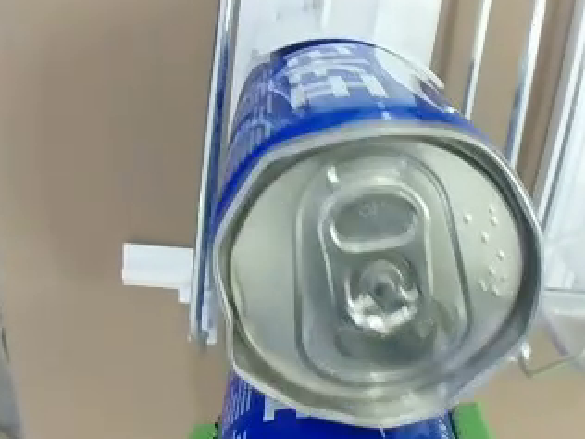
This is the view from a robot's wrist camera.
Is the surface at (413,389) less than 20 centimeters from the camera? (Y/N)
Y.

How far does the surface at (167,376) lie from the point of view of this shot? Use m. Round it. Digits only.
0.27

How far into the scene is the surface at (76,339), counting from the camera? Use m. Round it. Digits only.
0.27

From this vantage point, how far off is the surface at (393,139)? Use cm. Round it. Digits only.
9

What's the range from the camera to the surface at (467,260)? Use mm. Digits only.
98

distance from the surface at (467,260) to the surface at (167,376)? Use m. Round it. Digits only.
0.20

